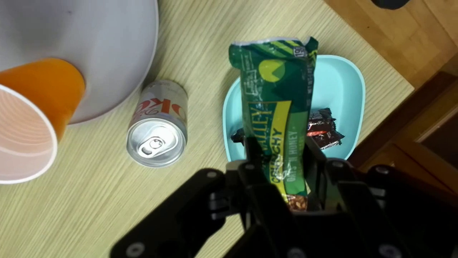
What's the actual width across the silver Coke can? Answer: I'd say 0.050 metres.
How far away from the viewer does the blue tray sit? Answer: Approximately 0.355 metres.
I'd like to know the distance between the blue tray at (339, 87) and the orange cup at (42, 85). Answer: Roughly 0.335 metres.
